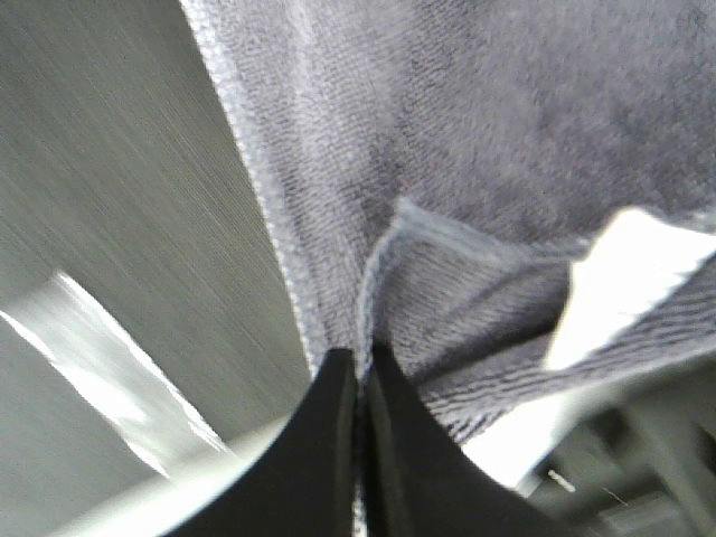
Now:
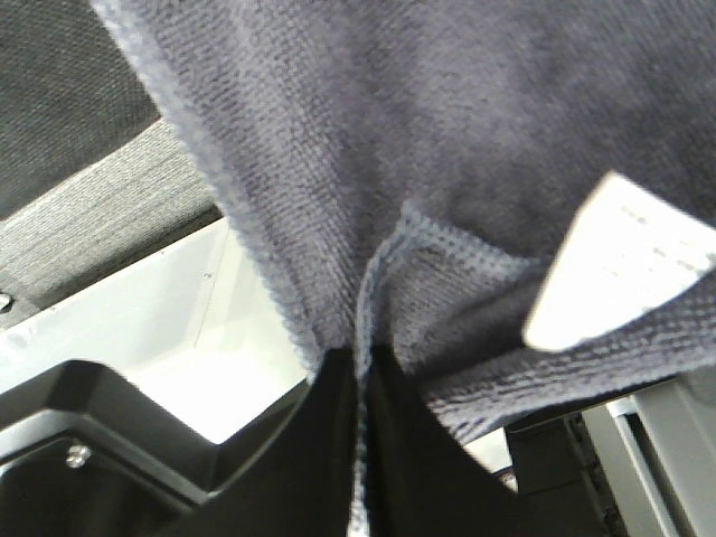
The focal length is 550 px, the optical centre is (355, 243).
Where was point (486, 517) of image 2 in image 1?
on the gripper
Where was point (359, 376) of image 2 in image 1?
on the gripper
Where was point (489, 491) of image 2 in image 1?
on the gripper
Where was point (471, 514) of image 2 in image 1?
on the gripper
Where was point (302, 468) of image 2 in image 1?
on the gripper
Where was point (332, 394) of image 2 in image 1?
on the gripper
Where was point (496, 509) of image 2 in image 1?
on the gripper
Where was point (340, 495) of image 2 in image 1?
on the gripper
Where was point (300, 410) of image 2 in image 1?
on the gripper
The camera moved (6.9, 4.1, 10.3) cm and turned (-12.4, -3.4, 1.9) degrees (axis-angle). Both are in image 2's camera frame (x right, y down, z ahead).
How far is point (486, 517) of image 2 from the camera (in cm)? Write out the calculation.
In image 1: it moves with the camera, so can't triangulate
Estimated depth ≈ 6.2 cm
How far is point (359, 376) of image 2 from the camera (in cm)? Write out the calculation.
In image 1: it moves with the camera, so can't triangulate
Estimated depth ≈ 10.2 cm
